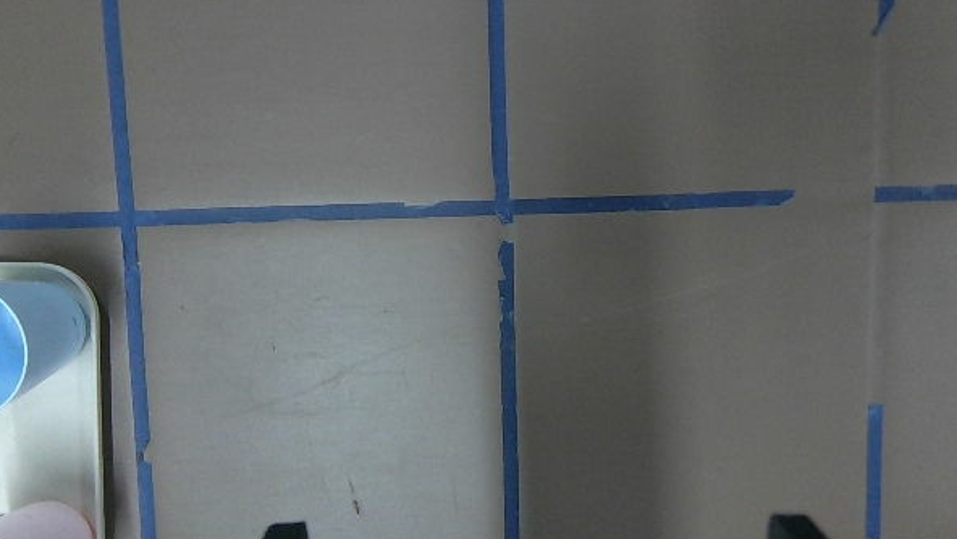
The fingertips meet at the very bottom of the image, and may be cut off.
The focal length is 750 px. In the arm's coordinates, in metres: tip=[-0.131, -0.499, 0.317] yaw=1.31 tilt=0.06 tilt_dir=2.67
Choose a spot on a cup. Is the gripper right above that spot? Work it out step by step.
Cup: at (21, 331)
Spot straight below the gripper: (493, 328)
Gap right in the image ≈ -0.254 m
Gap up in the image ≈ 0.016 m
Image right, in the arm's axes = (cos(yaw), sin(yaw)) = (cos(1.31), sin(1.31)) = (0.258, 0.966)
Image up, in the arm's axes = (-sin(yaw), cos(yaw)) = (-0.966, 0.258)
Move = gap right × image right + gap up × image up = -0.254 × (0.258, 0.966) + 0.016 × (-0.966, 0.258) = (-0.081, -0.241) m
Target = tip + move = (-0.131, -0.499) + (-0.081, -0.241) = (-0.212, -0.740) m
Length of the move = √((-0.081)² + (-0.241)²) = 0.254 m
Lined up (within 0.02 m)? 0.254 ≥ 0.02, so no
